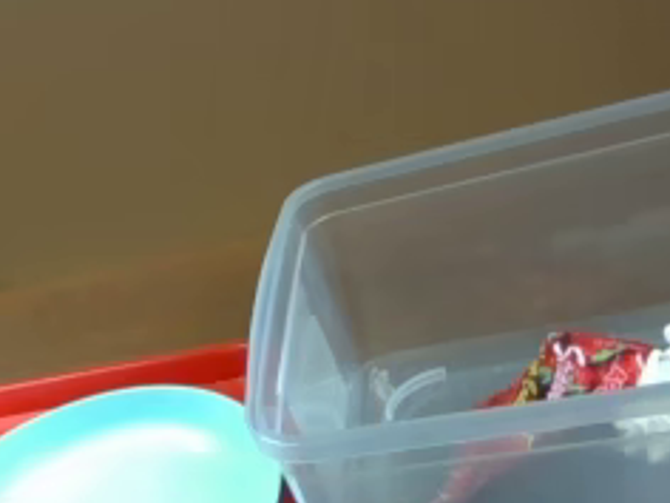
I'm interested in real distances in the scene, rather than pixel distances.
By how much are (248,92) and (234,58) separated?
0.02 m

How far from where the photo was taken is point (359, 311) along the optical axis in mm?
423

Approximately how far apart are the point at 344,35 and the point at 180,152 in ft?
0.44

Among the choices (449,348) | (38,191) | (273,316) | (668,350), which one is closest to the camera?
(273,316)

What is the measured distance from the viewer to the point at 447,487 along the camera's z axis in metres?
0.26

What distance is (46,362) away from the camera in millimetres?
552

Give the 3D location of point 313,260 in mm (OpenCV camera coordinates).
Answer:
(-10, 4, 387)

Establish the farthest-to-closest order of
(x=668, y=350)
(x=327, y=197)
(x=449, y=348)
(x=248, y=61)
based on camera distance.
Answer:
(x=248, y=61) → (x=449, y=348) → (x=327, y=197) → (x=668, y=350)

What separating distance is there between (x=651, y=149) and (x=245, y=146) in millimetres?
288

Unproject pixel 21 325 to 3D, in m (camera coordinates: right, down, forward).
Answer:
(-0.216, 0.051, 0.610)

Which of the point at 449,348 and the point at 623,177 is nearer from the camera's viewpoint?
the point at 623,177

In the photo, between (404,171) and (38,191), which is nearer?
(404,171)

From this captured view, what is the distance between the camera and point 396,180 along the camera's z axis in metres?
0.40

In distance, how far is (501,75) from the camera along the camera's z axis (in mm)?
580

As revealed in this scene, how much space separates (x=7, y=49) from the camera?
592 millimetres

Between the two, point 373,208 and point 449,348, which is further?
point 449,348

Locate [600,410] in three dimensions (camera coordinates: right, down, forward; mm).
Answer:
(63, 39, 239)

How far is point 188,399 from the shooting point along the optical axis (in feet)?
1.45

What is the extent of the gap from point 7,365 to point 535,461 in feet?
1.33

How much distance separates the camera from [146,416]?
1.470 ft

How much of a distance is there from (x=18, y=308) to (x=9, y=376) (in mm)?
97

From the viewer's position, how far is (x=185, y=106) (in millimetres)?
603

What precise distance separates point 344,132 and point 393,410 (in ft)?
0.79
